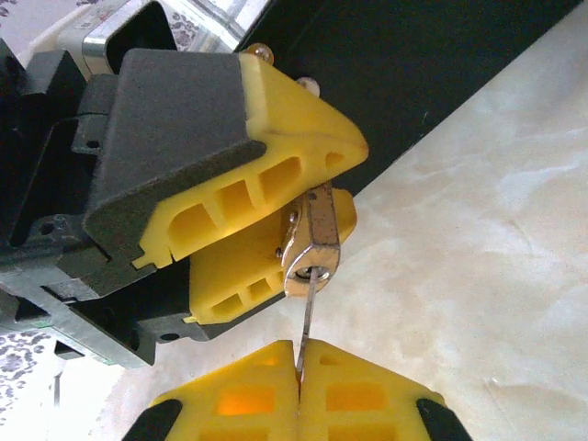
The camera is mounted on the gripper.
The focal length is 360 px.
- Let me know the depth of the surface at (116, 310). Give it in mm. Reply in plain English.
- The surface at (116, 310) appears at a camera distance of 104mm.
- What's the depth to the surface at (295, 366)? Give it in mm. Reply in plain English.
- In camera coordinates, the surface at (295, 366) has a depth of 77mm.
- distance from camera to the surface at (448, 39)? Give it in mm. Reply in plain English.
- Relative to the camera, the surface at (448, 39) sits at a depth of 131mm.
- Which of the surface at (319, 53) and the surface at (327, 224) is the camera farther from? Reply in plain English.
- Measured from the camera, the farther of the surface at (319, 53) and the surface at (327, 224) is the surface at (319, 53).
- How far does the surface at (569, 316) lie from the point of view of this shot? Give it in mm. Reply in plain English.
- The estimated depth of the surface at (569, 316) from the camera is 91mm.
